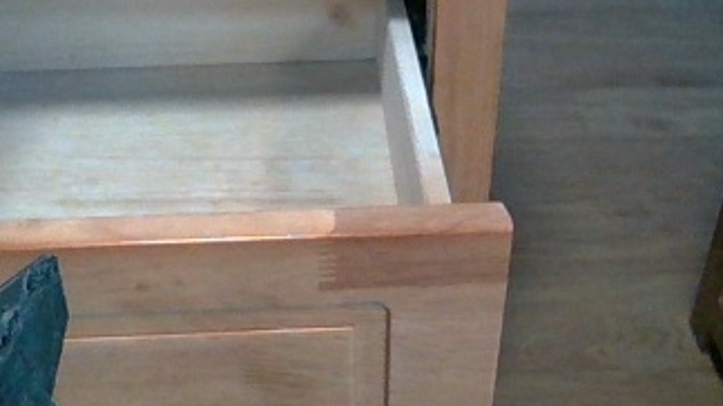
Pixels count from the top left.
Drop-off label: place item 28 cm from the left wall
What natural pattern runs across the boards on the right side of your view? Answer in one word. Woodgrain
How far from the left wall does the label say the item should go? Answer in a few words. 28 cm
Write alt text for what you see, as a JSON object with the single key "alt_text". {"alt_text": "An open, empty wooden drawer seen from above, with a wood-patterned floor to its right."}
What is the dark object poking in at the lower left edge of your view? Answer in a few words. Probably your gripper's fingertip
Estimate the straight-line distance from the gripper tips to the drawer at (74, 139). Around 42.5 cm
